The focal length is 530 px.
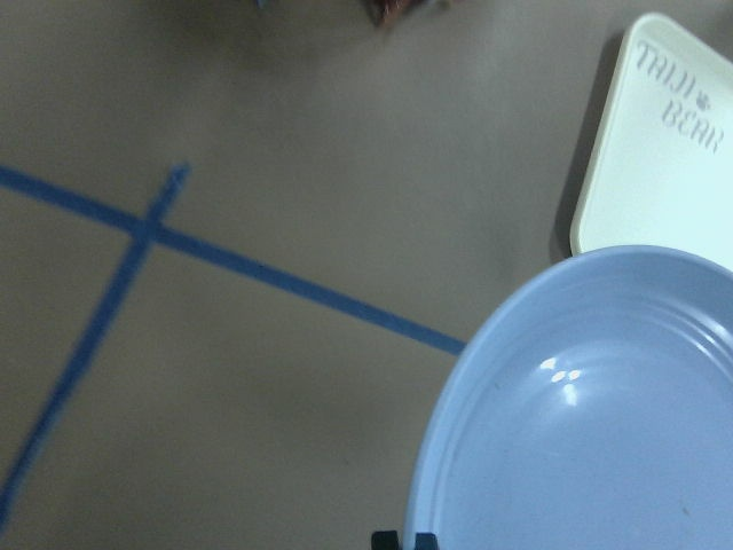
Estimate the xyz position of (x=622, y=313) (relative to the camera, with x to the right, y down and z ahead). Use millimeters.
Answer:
(97, 13, 202)

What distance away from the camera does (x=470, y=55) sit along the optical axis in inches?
13.54

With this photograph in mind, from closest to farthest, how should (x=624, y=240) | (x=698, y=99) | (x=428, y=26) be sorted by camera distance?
1. (x=428, y=26)
2. (x=624, y=240)
3. (x=698, y=99)

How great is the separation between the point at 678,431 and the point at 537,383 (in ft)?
0.209

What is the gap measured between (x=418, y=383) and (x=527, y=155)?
16.6 centimetres

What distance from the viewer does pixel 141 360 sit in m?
0.261

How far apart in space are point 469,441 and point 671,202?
0.301 meters

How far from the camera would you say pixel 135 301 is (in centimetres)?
26.2

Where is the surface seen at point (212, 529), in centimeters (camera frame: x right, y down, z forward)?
(-7.7, 12.5, 26.5)

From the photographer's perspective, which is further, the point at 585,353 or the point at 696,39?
the point at 696,39

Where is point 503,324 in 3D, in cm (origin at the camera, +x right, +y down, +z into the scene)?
(4.5, 1.6, 17.7)

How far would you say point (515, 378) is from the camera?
191 mm

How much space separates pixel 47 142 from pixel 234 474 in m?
0.186

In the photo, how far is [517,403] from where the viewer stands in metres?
0.193

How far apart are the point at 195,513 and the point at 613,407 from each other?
0.200 meters

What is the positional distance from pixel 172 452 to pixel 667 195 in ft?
1.213

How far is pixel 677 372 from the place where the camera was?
211 millimetres

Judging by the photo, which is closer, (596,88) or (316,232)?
(316,232)

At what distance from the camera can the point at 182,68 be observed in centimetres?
27.9

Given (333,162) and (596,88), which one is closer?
(333,162)

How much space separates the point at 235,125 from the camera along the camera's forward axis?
286 mm

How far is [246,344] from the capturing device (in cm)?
27.8

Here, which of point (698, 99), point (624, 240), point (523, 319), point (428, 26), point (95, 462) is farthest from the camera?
point (698, 99)
